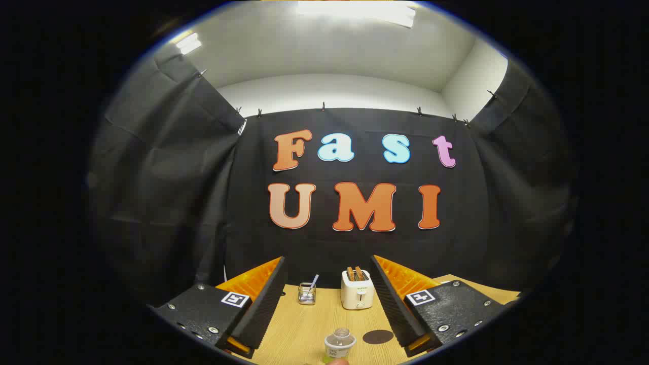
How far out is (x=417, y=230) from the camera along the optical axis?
79.6cm

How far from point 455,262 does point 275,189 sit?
124.6 centimetres

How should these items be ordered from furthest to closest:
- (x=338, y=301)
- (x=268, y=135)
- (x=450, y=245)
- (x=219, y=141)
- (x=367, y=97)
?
(x=367, y=97), (x=268, y=135), (x=219, y=141), (x=450, y=245), (x=338, y=301)

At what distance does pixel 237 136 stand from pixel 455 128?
1.80m

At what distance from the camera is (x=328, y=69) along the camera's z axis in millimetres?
1805

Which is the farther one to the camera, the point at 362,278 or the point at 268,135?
the point at 268,135

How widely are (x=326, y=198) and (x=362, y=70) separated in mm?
2299

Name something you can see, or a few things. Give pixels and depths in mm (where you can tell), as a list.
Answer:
- small wire holder (306, 293)
- coaster (378, 336)
- bottle (339, 345)
- white toaster (357, 290): 478 mm

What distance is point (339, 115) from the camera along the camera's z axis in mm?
1111

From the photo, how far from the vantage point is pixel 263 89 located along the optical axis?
182.5cm

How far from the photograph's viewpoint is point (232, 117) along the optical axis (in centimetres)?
104.3

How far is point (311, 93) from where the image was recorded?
1.77 metres

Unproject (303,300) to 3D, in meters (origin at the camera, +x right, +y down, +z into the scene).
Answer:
(-0.104, 0.526, 0.528)

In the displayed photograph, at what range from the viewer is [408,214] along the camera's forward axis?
32.45 inches

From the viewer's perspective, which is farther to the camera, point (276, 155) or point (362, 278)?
point (276, 155)

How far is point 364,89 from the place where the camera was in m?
1.80

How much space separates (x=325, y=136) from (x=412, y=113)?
75.9 cm

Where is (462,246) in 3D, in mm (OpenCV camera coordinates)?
(839, 417, 733)
